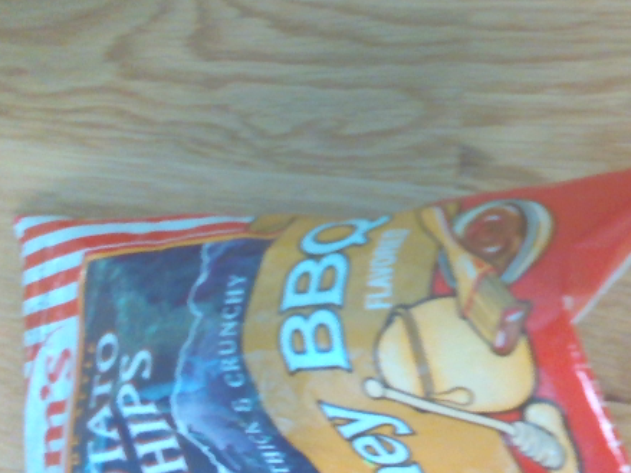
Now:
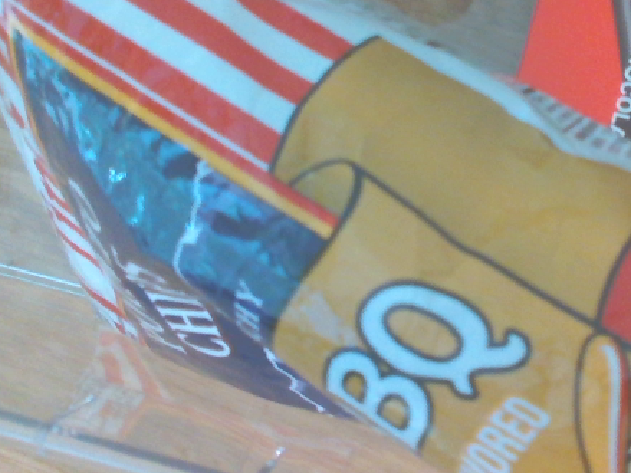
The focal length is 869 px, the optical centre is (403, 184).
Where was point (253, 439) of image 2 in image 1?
out of view
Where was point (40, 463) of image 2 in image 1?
out of view
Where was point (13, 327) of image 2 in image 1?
out of view
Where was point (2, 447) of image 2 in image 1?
out of view
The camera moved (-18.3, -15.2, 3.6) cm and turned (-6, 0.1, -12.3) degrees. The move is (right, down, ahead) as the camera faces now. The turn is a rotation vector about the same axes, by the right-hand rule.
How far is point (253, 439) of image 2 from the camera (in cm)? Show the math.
In image 1: out of view, so can't triangulate
Estimated depth ≈ 23.4 cm
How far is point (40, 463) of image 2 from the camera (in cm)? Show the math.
In image 1: out of view, so can't triangulate
Estimated depth ≈ 24.0 cm
